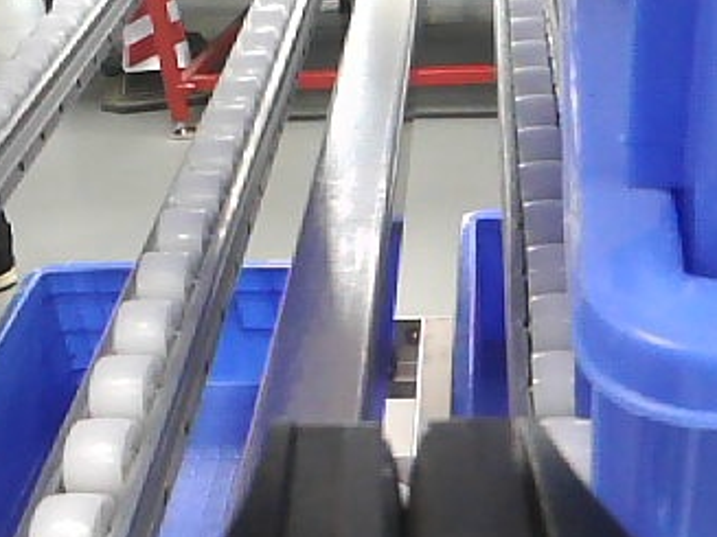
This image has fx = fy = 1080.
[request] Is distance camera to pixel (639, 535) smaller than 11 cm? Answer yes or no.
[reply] no
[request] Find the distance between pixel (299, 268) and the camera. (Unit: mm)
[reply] 455 mm
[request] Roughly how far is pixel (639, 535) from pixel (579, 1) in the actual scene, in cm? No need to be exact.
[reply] 13 cm
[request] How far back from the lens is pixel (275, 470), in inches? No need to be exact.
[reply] 4 in
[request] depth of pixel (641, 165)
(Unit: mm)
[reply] 201 mm
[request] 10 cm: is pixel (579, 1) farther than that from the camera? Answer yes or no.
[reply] yes
